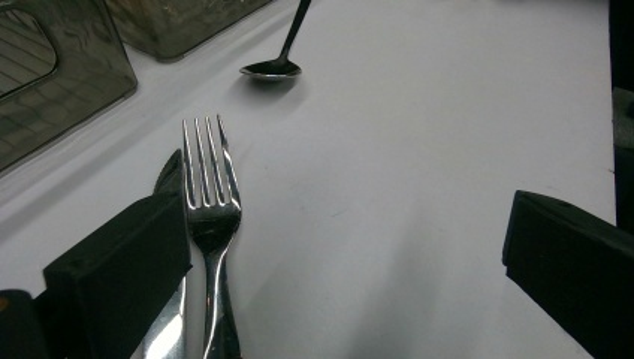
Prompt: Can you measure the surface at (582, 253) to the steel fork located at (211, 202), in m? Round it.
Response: 0.13 m or so.

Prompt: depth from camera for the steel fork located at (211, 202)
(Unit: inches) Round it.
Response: Somewhere near 6 in.

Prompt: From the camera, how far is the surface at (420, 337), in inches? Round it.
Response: Roughly 5 in.

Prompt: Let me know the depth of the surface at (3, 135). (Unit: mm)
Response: It's about 141 mm away.

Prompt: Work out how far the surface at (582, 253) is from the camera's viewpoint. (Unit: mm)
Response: The depth is 65 mm.

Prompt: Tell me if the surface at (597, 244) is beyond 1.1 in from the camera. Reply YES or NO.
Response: YES

